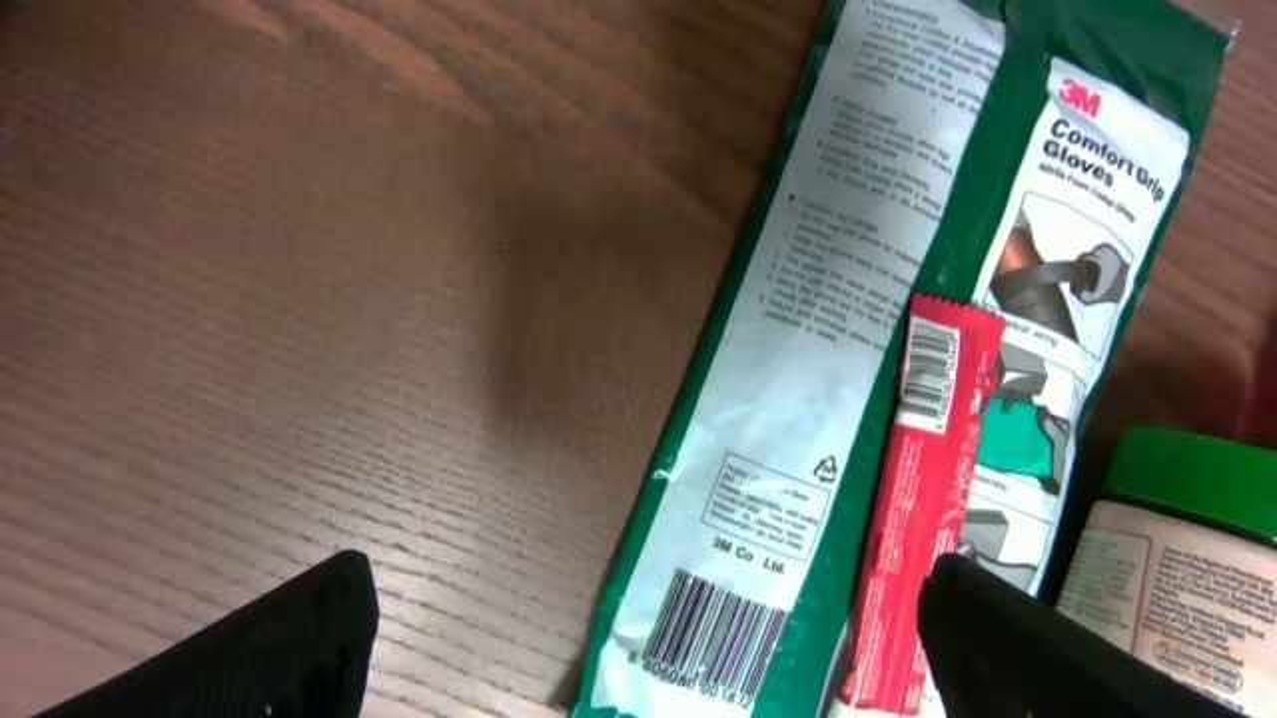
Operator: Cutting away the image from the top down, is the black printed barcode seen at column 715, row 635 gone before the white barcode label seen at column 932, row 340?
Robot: no
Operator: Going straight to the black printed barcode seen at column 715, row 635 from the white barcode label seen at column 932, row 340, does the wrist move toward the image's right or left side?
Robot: left
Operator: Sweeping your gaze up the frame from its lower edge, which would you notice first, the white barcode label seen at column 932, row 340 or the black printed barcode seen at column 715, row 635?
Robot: the black printed barcode
